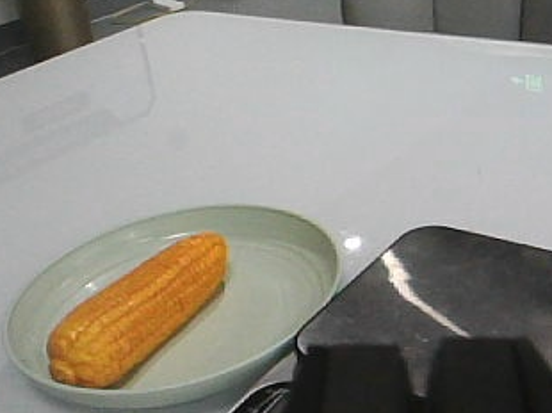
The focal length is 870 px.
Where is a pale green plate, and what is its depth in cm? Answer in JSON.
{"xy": [284, 269], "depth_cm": 57.0}
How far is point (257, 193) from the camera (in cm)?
69.2
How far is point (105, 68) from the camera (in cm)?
101.4
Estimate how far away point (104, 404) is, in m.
0.449
